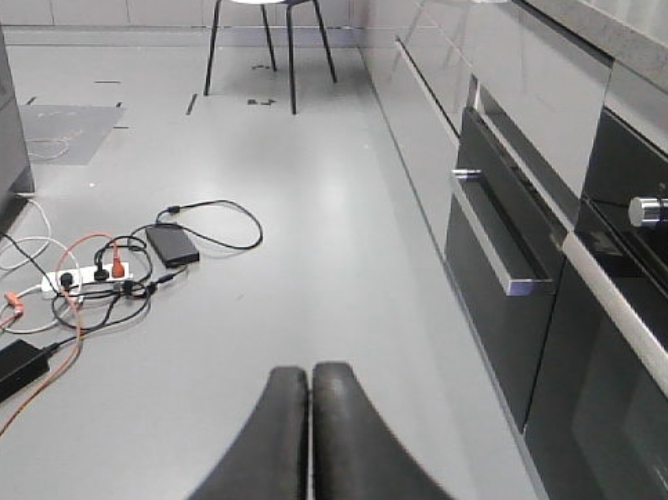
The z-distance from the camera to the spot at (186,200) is 218.1 cm.
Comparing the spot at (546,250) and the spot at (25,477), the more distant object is the spot at (25,477).
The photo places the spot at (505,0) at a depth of 120.8 cm.
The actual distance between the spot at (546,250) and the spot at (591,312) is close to 17.1 cm.
